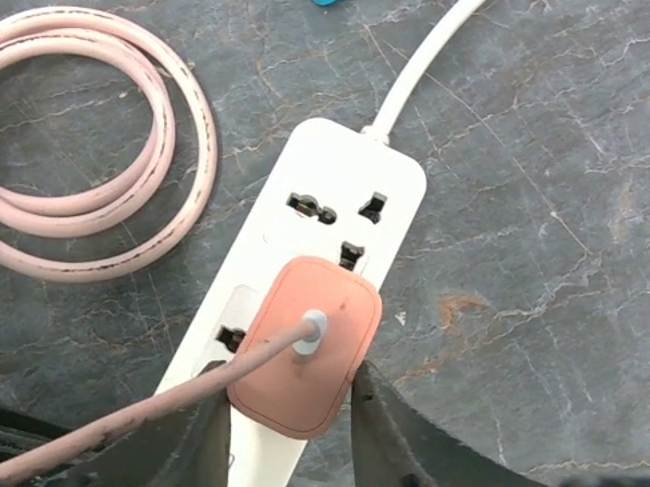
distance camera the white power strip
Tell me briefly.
Around 0.179 meters.
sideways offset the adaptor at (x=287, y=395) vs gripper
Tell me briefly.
About 0.001 meters left.
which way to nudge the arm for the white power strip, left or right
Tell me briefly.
Right, that's it.
